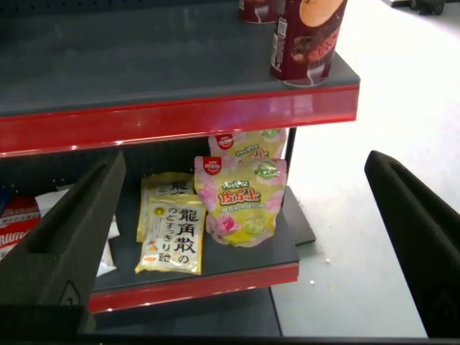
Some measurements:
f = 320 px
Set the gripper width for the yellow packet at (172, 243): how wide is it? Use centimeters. 12.0 cm.
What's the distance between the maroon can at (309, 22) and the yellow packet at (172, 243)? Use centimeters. 51.7 cm.
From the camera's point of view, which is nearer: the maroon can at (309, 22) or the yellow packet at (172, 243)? The maroon can.
